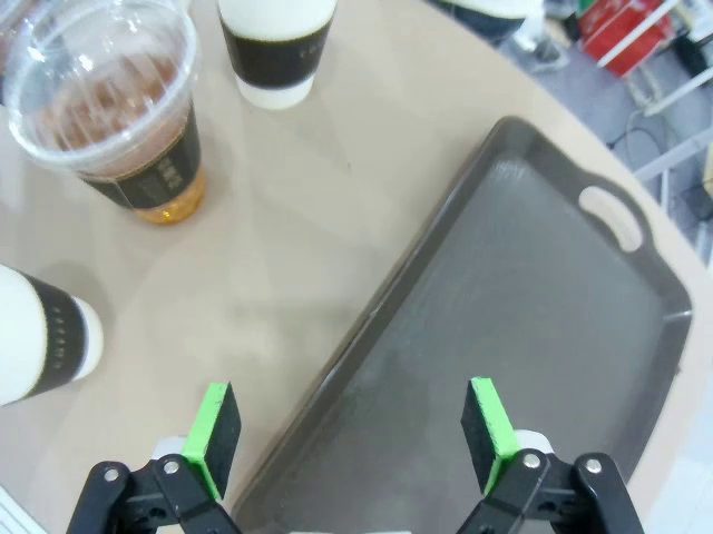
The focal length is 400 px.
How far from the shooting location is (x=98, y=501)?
0.224 feet

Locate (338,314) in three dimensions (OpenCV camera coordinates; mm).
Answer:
(-13, 25, 279)

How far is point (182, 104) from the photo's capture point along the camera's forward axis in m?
0.148

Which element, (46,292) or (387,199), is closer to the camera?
(46,292)

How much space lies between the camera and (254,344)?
266 mm

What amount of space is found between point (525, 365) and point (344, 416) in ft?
0.485

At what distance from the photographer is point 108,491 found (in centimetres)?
7.2

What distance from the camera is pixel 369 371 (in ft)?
0.904

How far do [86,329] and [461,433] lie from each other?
10.74 inches

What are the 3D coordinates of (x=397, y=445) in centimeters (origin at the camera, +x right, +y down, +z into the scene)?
(2.9, 12.0, 27.2)

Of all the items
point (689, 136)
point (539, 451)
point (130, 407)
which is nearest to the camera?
point (539, 451)

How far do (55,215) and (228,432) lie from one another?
0.834 ft

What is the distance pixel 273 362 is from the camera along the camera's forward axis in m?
0.266

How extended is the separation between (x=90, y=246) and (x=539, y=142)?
367mm

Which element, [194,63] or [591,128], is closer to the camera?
[194,63]

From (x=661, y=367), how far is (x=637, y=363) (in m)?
0.033

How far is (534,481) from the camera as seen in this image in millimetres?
81

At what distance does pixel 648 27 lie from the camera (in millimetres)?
1209

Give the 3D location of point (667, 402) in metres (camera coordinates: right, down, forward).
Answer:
(0.336, 0.134, 0.329)

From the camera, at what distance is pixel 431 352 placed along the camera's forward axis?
11.22 inches

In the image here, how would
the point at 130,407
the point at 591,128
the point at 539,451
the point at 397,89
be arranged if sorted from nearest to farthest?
the point at 539,451
the point at 130,407
the point at 397,89
the point at 591,128

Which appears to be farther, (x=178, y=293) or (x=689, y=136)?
(x=689, y=136)

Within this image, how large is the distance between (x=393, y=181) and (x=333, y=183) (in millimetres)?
46
